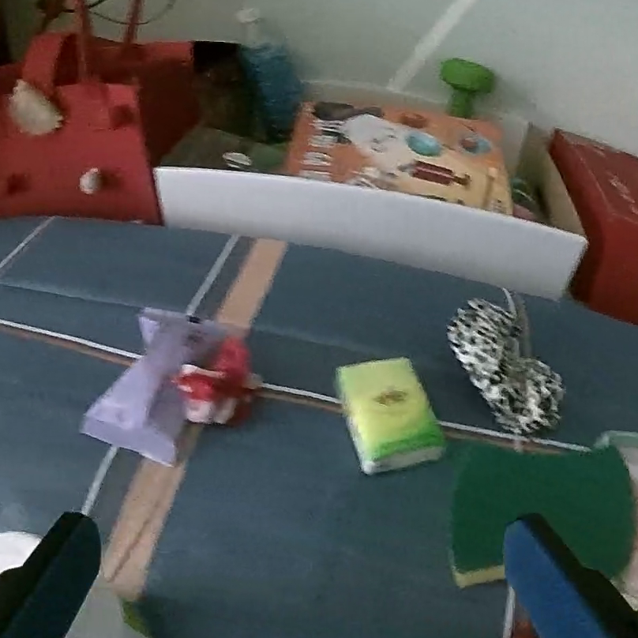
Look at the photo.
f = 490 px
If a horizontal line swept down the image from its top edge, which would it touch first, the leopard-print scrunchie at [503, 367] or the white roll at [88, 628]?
the leopard-print scrunchie
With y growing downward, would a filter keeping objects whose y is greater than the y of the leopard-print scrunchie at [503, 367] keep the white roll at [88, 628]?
yes
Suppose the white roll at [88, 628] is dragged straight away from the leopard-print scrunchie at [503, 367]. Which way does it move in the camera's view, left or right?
left
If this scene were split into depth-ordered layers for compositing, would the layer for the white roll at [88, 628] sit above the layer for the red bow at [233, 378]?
yes
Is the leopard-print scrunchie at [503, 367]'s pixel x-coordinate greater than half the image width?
yes
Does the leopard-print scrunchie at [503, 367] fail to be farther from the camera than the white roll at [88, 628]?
no
